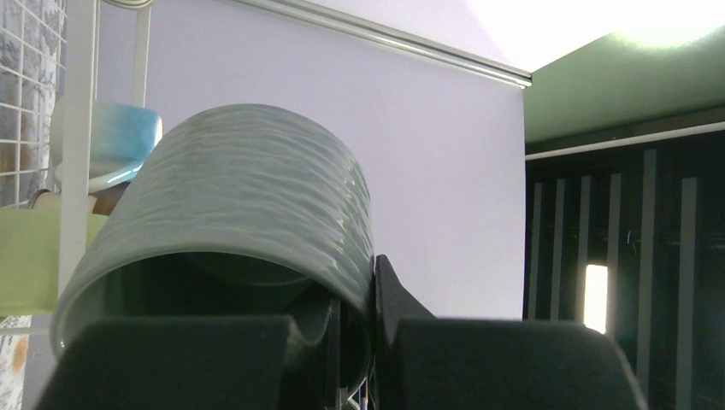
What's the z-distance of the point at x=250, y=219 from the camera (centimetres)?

9.5cm

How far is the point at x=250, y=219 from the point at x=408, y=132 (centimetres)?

74.5cm

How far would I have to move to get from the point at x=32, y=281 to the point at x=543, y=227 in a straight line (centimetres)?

239.5cm

